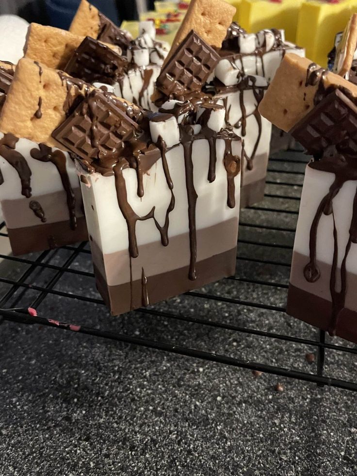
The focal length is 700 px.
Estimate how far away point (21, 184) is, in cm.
37.8
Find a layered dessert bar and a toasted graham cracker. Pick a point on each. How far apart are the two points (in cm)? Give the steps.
Layered dessert bar: pixel (247, 97), depth: about 40.8 cm
Toasted graham cracker: pixel (52, 45), depth: about 37.4 cm
Offset across the image: about 11.0 cm
Depth offset = 40.8 - 37.4 = 3.4 cm
Straight-line distance = sqrt(offset across the image^2 + depth offset^2) = sqrt(11.0^2 + 3.4^2) = 11.5 cm
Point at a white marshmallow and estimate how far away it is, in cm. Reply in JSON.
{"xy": [166, 131], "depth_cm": 31.8}
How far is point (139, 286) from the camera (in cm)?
34.8
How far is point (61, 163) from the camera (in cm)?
38.1
